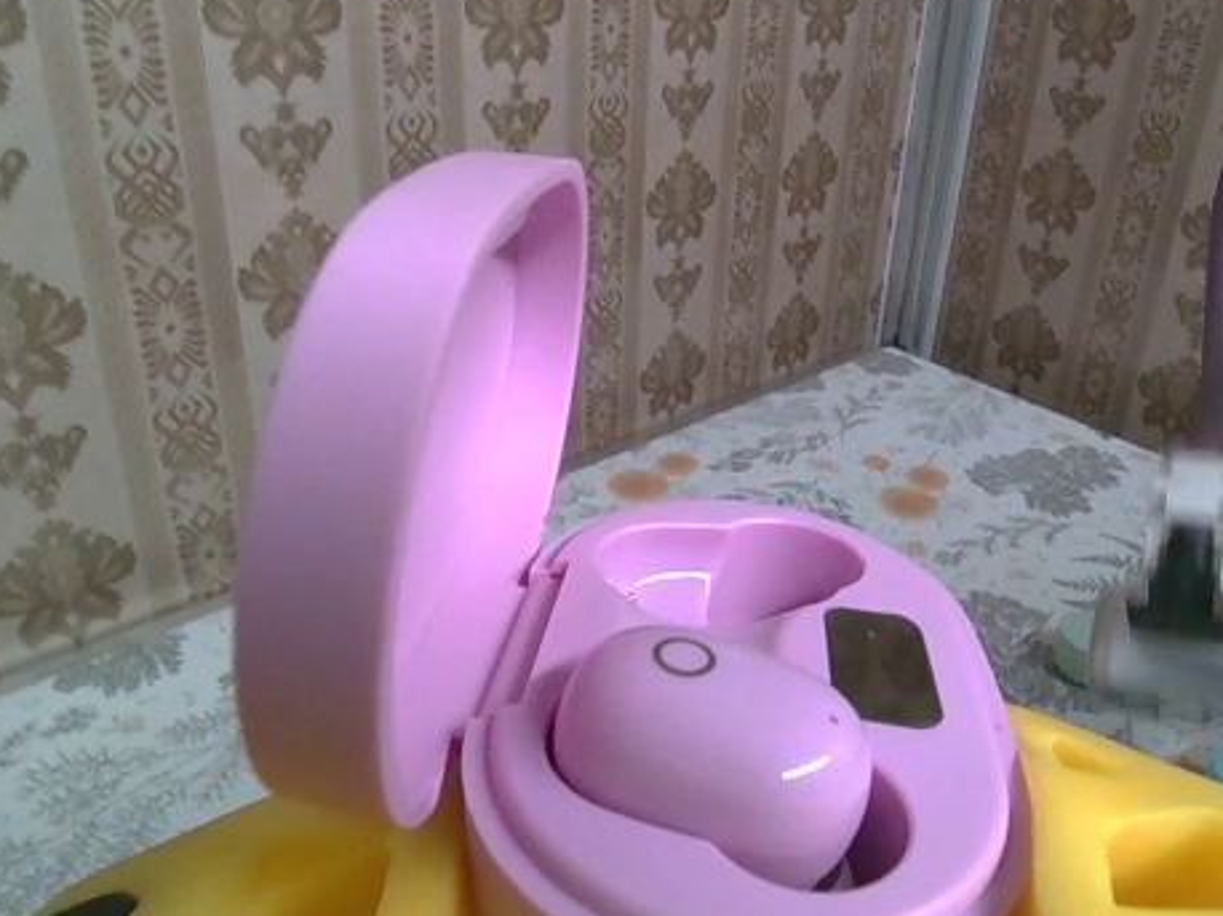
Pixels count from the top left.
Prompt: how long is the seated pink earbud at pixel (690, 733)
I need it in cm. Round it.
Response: Estimated 2cm.

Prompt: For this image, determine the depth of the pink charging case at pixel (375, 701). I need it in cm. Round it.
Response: That's 5cm.

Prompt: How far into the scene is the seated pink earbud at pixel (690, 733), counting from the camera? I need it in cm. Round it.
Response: Around 6cm.

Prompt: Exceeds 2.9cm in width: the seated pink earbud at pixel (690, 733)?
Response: No.

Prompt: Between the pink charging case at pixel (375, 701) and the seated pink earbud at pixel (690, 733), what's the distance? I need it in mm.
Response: ~19mm

